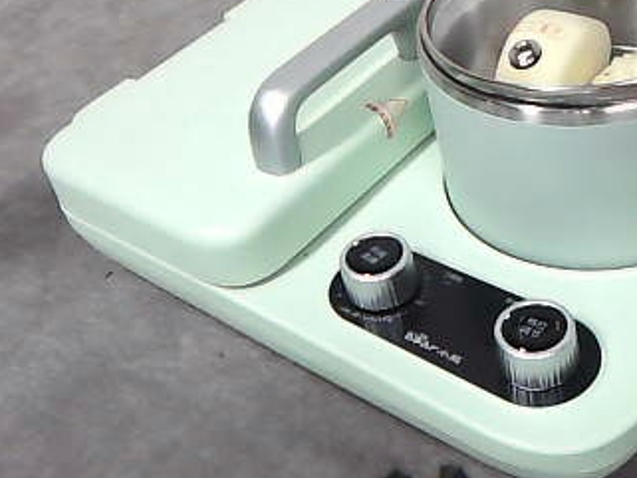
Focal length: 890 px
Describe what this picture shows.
A mint-green cooking appliance with a silver handle, two control knobs on a black panel and a pot holding cream-colored items sits on a gray surface.
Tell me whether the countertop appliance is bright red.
No, the appliance is pale mint green.
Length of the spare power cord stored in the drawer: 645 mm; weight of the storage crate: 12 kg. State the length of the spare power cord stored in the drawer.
645 mm
At what distance from the camera does point (628, 328) appear? In mm, please.
roughly 359mm
What is the distance between the point near (584, 179) and the smooth cream bun near (550, 48), measured point to point? In mm, please.
roughly 67mm
